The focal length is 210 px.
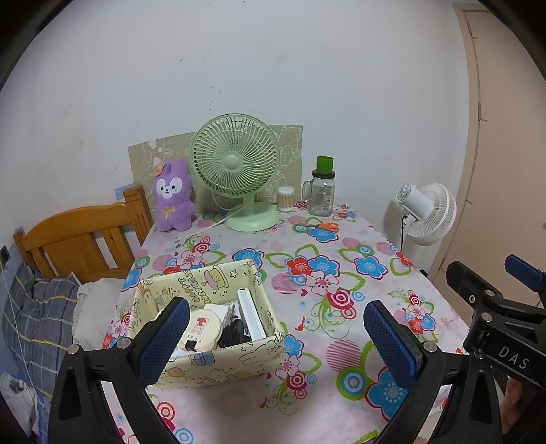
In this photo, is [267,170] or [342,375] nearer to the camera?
[342,375]

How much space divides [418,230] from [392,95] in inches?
22.80

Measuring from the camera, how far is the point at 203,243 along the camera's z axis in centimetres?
55.2

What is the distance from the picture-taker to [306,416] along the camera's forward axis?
201mm

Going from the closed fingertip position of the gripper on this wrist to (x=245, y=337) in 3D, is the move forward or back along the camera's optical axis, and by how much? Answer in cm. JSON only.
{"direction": "forward", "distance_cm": 15.2}

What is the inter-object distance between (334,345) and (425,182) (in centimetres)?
100.5

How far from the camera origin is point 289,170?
713mm

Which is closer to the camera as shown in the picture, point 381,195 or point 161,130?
point 161,130

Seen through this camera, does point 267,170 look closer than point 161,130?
Yes

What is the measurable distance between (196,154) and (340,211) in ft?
1.624

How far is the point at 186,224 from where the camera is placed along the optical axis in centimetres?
61.3

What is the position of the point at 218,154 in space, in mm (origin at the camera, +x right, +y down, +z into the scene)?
(-130, -193, 444)

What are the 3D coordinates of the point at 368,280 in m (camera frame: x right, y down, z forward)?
(0.202, 0.090, 0.416)

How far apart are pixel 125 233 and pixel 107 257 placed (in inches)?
6.58

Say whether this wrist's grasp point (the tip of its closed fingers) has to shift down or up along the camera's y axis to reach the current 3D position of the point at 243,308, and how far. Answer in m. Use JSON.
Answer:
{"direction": "down", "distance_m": 0.072}

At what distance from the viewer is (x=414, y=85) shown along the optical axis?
0.576m

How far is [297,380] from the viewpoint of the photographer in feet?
0.816

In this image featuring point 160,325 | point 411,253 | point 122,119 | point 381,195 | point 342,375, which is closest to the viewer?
point 160,325

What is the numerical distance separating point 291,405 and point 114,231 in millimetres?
789

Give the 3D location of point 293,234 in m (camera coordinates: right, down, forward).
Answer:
(0.053, -0.011, 0.577)

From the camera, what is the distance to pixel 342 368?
0.261 m

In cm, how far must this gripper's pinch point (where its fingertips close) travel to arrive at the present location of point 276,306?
25.8

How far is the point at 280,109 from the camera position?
59.2 centimetres

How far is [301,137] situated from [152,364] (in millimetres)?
728

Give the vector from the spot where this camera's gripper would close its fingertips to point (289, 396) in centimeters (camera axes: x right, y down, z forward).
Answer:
(2.0, 18.1, 9.8)

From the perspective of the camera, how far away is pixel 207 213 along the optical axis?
708 millimetres

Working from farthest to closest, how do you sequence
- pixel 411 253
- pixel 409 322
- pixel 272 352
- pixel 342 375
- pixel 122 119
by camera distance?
pixel 411 253, pixel 122 119, pixel 409 322, pixel 342 375, pixel 272 352
